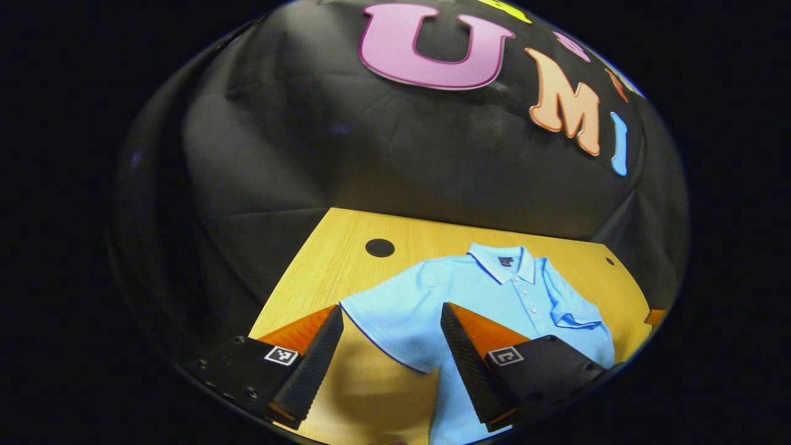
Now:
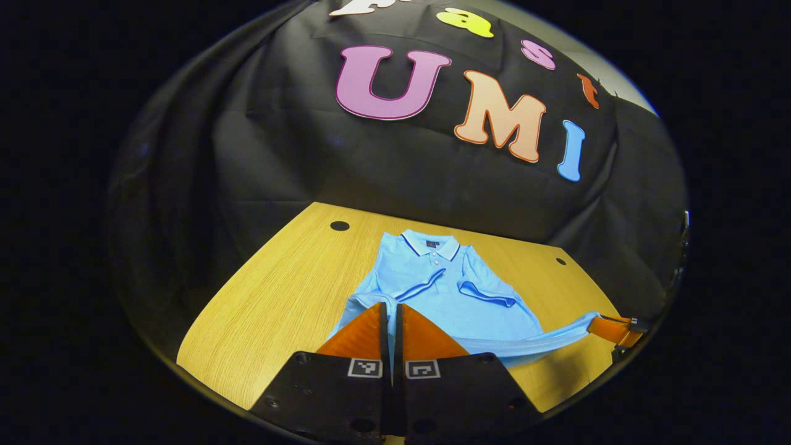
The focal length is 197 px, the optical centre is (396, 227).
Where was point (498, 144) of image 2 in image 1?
[569, 134]
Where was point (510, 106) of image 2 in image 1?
[574, 92]
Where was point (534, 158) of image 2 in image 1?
[596, 151]
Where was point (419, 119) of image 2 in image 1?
[483, 95]
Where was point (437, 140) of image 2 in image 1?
[508, 124]
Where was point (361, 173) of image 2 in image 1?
[406, 166]
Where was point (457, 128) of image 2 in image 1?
[533, 110]
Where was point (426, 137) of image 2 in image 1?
[496, 118]
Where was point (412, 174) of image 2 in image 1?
[478, 167]
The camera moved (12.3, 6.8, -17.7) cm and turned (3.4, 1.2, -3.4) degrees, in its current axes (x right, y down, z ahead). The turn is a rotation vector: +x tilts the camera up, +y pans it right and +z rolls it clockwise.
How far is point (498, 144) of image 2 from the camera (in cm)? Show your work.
Same point in image 1: (569, 134)
Lens distortion: too large to triangulate
Estimated depth ≈ 49.5 cm
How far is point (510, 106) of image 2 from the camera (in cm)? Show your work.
Same point in image 1: (574, 92)
Lens distortion: too large to triangulate
Estimated depth ≈ 42.6 cm
